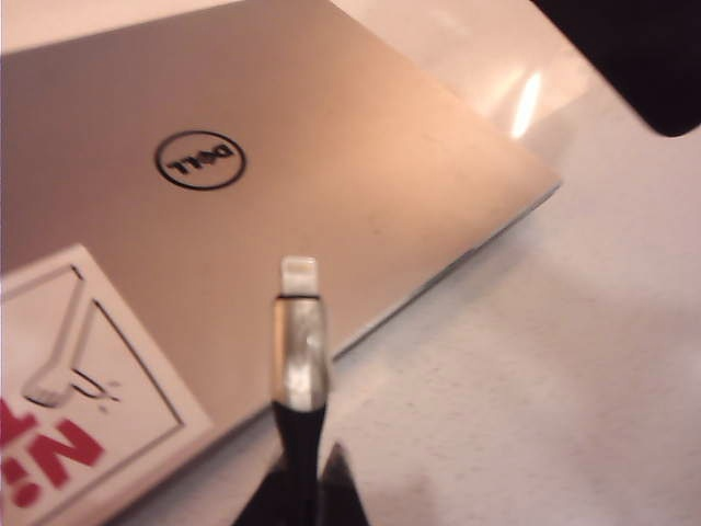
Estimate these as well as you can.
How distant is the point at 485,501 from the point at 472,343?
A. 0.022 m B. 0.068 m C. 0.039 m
B. 0.068 m
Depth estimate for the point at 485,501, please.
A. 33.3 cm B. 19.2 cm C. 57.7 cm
B. 19.2 cm
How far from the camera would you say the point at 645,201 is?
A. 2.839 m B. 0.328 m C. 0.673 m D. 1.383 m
B. 0.328 m
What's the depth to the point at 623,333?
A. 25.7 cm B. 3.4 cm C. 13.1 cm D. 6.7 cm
A. 25.7 cm
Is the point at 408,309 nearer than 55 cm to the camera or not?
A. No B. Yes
B. Yes
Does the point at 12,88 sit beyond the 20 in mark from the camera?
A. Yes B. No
B. No
